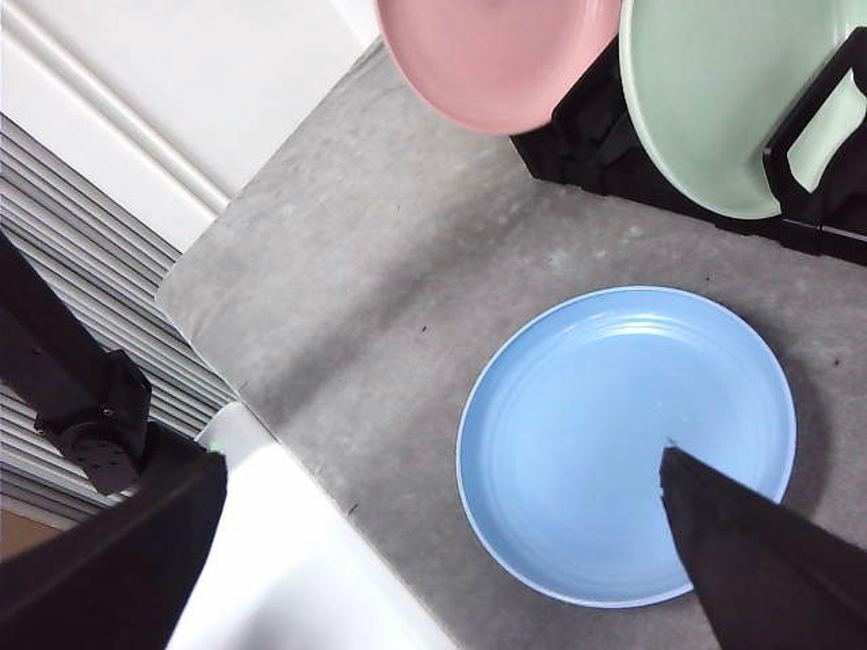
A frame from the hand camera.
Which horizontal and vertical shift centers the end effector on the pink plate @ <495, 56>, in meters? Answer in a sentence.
Lining up the fingers on the pink plate @ <495, 56> means moving them 0.041 meters to the right and 0.094 meters up.
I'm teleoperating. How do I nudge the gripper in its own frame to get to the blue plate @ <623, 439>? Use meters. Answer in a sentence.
Shift 0.108 meters to the right, 0.128 meters down and 0.216 meters forward.
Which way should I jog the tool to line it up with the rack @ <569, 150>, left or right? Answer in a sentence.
In the photo, the rack @ <569, 150> is found to the right of the gripper.
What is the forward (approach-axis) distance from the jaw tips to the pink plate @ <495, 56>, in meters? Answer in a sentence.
The fingertips would draw even with the pink plate @ <495, 56> after a forward move of 0.431 meters.
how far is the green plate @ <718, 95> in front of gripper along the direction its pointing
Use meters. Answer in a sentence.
The axial distance from the jaws to the green plate @ <718, 95> is 0.290 meters.
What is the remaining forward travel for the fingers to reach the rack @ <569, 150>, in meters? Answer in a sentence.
The axial distance from the jaws to the rack @ <569, 150> is 0.407 meters.
